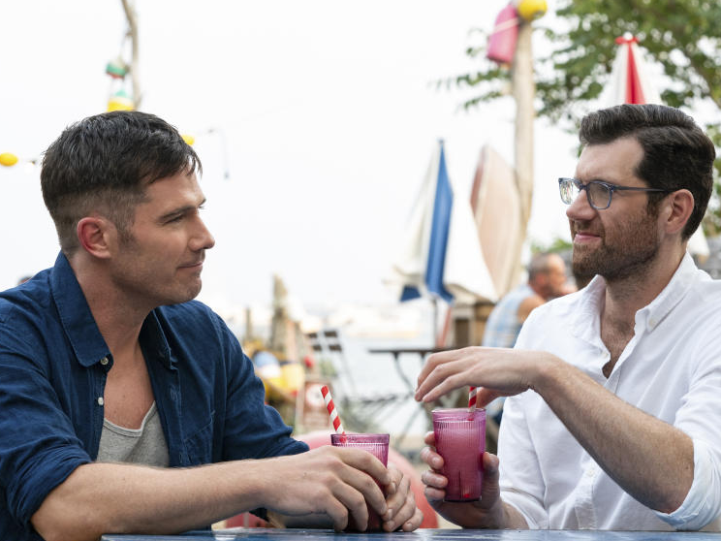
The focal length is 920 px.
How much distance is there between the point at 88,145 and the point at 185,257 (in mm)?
281

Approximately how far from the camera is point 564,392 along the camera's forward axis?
1.59 metres

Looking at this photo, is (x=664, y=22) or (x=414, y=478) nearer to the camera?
(x=414, y=478)

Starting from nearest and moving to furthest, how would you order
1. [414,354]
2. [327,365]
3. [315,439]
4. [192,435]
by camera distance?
[192,435], [315,439], [414,354], [327,365]

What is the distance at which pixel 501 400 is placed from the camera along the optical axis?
5.33 meters

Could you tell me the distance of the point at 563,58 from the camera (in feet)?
47.1

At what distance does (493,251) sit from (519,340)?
562 cm

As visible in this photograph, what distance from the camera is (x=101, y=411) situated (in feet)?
5.51

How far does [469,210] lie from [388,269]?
0.98 metres

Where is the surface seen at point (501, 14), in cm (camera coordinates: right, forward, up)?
(123, 804, 224)

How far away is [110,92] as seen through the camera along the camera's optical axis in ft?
22.8

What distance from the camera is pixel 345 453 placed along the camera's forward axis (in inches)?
57.5

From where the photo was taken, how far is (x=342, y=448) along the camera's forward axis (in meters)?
1.47

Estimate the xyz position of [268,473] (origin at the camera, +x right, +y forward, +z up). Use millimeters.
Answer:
(-140, 1402, -310)

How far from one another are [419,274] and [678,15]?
796 centimetres

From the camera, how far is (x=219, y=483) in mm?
1387

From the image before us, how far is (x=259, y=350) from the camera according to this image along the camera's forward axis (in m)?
10.3

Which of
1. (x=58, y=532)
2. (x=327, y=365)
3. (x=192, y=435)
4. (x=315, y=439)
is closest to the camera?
(x=58, y=532)

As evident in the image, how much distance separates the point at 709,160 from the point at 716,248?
676 cm

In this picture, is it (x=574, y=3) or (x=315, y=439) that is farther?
(x=574, y=3)

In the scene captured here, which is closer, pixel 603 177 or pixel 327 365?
pixel 603 177

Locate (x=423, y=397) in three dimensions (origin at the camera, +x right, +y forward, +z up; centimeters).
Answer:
(11, 160, -22)

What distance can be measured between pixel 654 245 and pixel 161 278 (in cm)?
108
